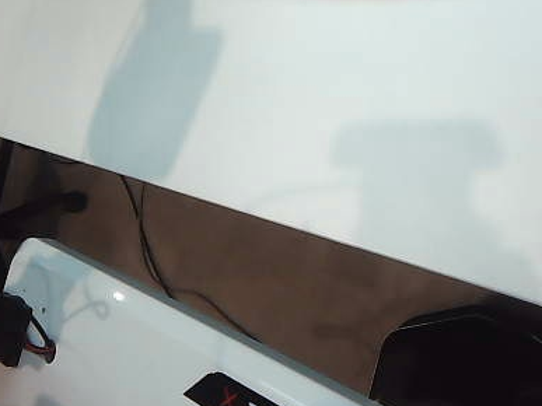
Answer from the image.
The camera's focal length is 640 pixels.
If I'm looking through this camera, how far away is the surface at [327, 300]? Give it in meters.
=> It's 1.331 meters away.
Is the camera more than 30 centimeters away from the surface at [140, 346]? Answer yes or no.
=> yes
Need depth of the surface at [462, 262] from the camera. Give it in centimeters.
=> Close to 33.6 centimeters.
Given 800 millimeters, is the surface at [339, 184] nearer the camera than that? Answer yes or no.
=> yes
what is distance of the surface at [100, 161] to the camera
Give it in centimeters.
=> I'd say 55.3 centimeters.
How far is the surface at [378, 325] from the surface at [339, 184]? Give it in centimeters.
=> It's about 91.3 centimeters.
